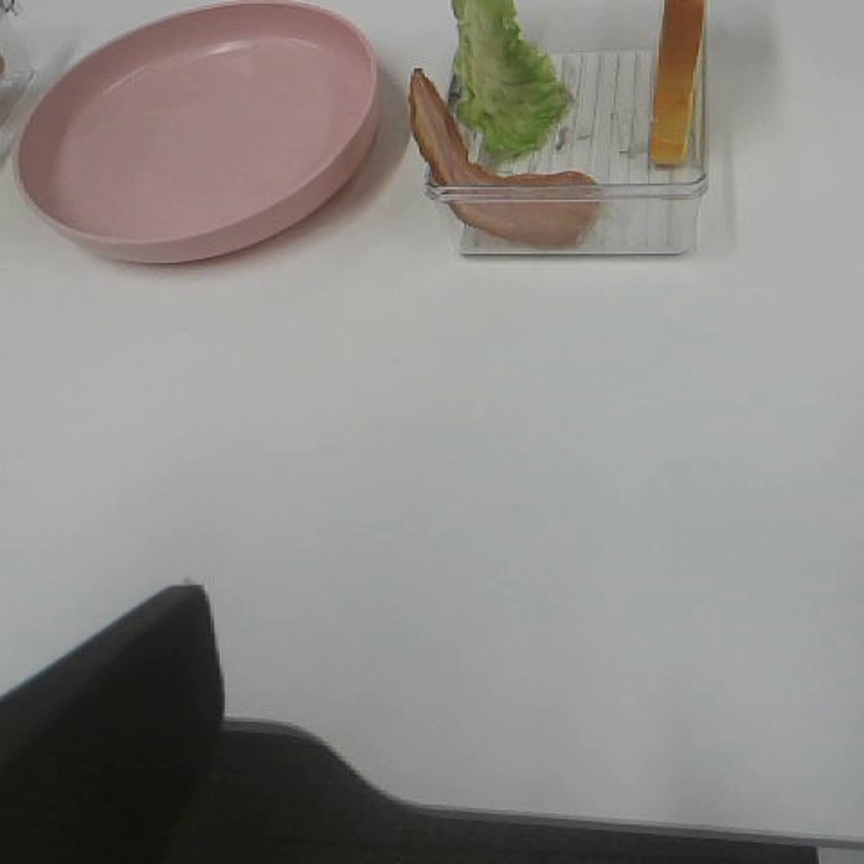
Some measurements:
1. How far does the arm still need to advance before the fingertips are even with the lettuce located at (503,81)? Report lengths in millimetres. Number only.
399
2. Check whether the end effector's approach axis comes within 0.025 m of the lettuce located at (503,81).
no
